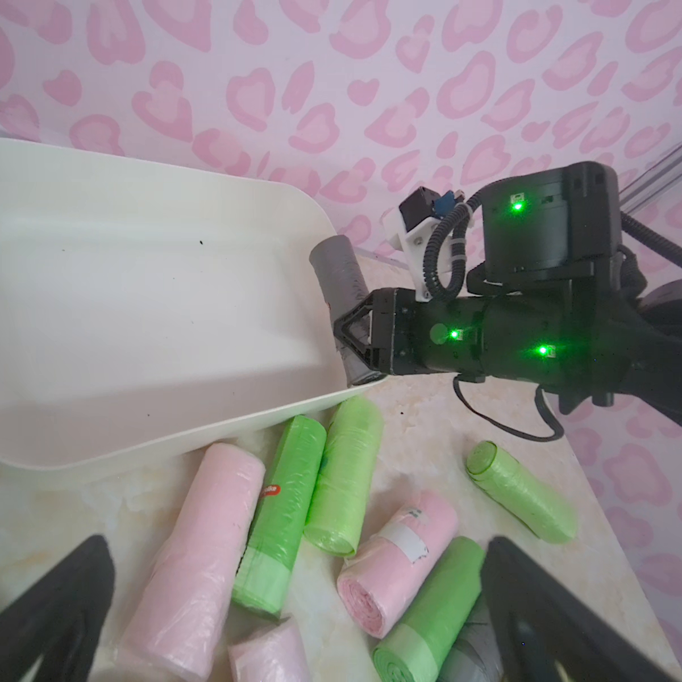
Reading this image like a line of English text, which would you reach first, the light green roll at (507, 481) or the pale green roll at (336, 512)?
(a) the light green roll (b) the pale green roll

b

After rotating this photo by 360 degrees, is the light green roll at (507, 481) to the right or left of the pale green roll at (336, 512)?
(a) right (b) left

a

